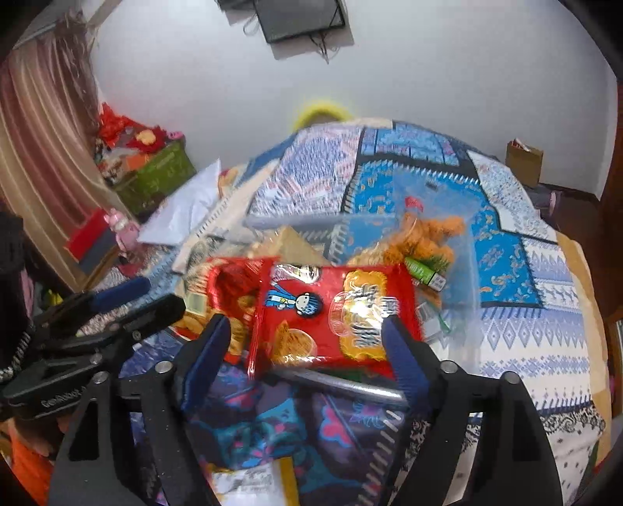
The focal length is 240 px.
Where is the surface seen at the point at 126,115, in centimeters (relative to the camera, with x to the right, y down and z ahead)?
(-140.6, -113.0, 125.4)

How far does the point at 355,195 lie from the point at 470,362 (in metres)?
0.264

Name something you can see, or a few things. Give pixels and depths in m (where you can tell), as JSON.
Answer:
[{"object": "striped curtain", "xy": [43, 155]}, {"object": "green box", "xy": [155, 174], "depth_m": 1.229}]

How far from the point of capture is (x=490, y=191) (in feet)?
0.968

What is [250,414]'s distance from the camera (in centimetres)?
18.5

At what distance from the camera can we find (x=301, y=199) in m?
0.397

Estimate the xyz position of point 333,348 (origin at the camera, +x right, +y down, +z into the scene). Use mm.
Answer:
(18, 56, 143)

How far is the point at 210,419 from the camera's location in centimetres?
18.6

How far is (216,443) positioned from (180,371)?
17.2 centimetres

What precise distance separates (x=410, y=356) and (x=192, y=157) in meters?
1.839

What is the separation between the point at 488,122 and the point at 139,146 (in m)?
2.047

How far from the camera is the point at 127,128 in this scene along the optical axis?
4.241 feet

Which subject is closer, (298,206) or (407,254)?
(407,254)

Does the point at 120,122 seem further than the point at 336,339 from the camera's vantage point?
Yes

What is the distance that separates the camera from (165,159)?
1282 millimetres

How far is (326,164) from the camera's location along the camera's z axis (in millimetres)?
418

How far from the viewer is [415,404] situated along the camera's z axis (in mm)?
66

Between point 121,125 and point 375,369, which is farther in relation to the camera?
point 121,125
